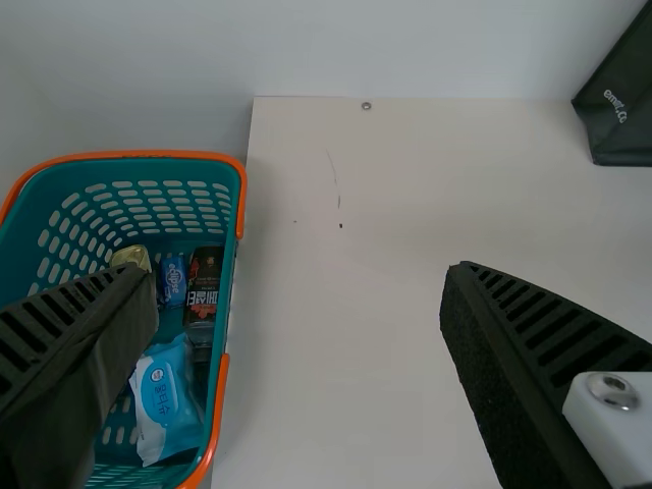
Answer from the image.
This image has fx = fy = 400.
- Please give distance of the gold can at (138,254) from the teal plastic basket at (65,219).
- 105 mm
